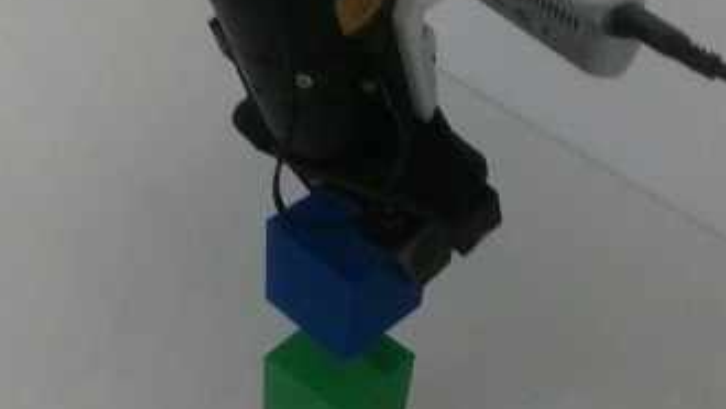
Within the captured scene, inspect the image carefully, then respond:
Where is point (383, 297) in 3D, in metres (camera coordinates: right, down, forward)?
(0.008, 0.038, 0.401)

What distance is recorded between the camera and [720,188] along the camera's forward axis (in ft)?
2.28

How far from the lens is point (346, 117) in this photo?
32.6 cm

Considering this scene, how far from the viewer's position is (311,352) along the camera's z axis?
451 millimetres

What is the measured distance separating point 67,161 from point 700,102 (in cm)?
43.6

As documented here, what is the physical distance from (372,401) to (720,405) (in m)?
0.26

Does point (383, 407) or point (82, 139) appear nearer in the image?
point (383, 407)

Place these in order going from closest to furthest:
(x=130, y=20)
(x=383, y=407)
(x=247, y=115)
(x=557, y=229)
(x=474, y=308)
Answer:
(x=247, y=115), (x=383, y=407), (x=474, y=308), (x=557, y=229), (x=130, y=20)

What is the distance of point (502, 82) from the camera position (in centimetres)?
79.4

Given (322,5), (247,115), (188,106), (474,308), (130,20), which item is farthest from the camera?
(130,20)

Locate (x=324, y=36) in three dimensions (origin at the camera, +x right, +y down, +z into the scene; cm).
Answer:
(-1.1, -4.9, 29.6)

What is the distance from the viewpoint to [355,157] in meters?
0.35

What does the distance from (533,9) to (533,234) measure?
0.36m

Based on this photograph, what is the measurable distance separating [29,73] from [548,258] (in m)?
0.41

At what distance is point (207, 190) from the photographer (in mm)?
692

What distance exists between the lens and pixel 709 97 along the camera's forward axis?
0.67m

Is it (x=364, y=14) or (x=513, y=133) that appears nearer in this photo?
(x=364, y=14)

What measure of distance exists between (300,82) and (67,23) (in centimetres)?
56.7

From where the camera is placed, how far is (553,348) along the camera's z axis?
0.62 metres

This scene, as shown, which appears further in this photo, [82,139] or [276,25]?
[82,139]

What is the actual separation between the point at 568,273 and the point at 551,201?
0.07 m

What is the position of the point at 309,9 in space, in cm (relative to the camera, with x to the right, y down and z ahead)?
(-1.5, -5.5, 28.7)

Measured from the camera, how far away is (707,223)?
71.9cm
